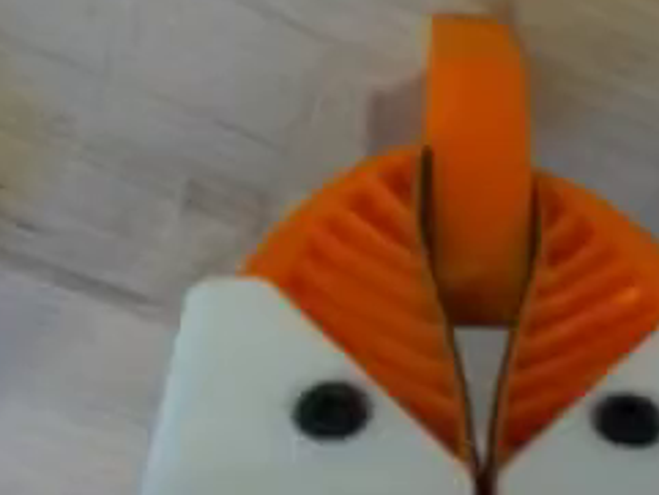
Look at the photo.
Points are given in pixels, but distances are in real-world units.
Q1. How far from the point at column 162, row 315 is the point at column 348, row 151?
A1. It's about 7.0 cm.

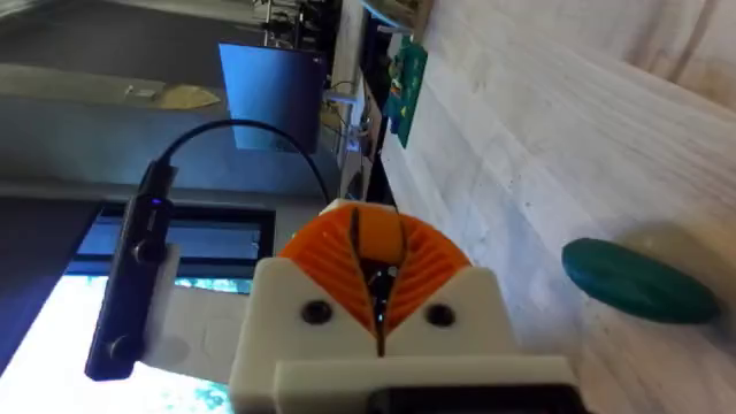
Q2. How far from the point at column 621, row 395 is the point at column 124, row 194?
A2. It's about 360.0 cm.

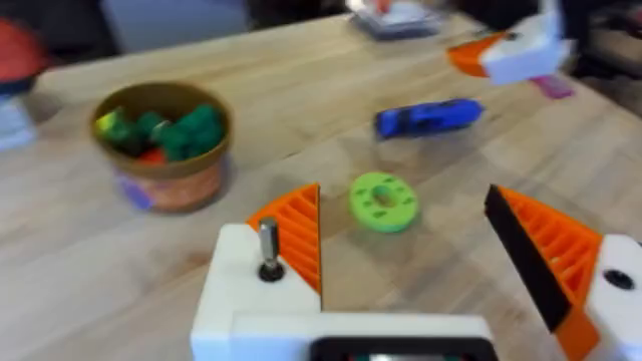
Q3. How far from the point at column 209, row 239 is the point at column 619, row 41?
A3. It's about 164.4 cm.

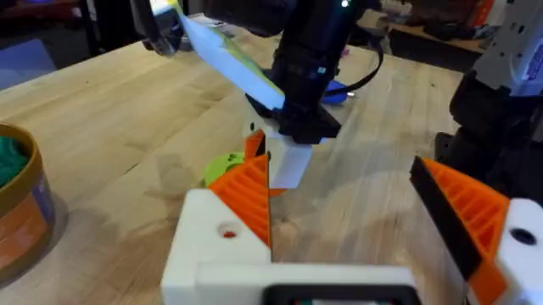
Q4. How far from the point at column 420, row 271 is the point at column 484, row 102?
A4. It's about 21.1 cm.

